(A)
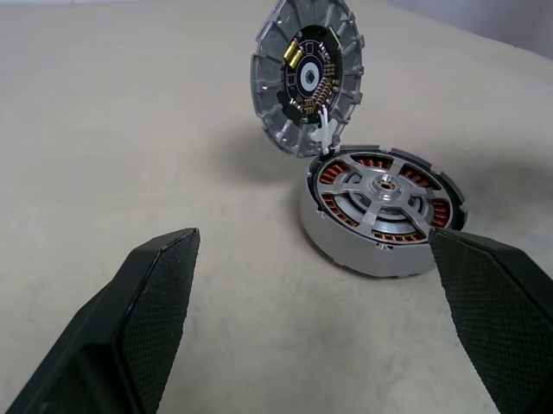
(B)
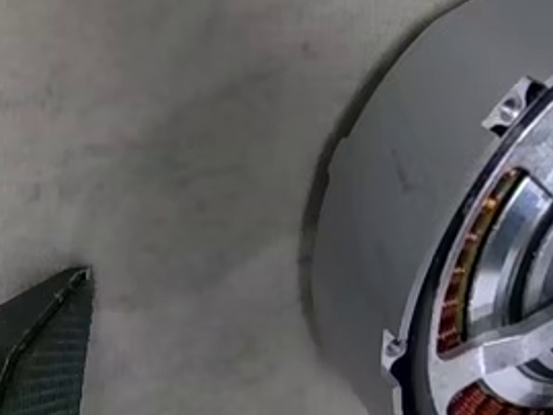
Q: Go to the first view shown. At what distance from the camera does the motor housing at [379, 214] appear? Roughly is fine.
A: About 14 centimeters.
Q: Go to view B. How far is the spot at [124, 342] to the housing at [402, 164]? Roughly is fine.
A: About 4 centimeters.
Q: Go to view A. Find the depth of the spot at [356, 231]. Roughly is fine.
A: About 13 centimeters.
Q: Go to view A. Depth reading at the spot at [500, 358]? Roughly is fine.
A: About 7 centimeters.
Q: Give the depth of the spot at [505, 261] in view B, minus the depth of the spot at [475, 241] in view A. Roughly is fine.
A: 3 centimeters.
